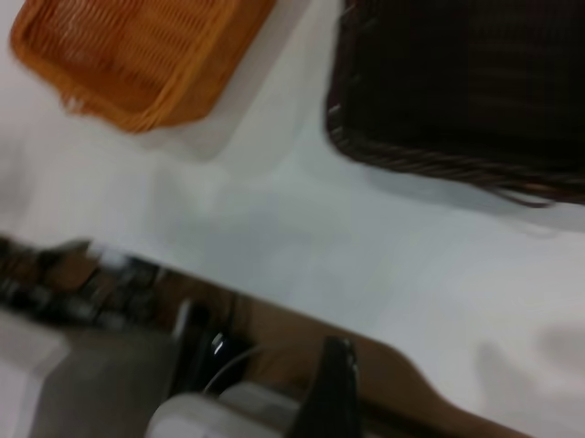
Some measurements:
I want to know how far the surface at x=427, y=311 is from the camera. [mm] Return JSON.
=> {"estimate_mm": 415}
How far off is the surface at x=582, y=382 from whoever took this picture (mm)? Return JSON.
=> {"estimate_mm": 370}
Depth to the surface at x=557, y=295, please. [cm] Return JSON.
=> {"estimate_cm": 38.4}
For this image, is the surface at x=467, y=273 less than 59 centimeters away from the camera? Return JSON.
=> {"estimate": true}
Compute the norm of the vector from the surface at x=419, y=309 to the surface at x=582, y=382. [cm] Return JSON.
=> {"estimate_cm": 11.5}
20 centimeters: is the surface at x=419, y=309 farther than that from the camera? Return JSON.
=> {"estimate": true}
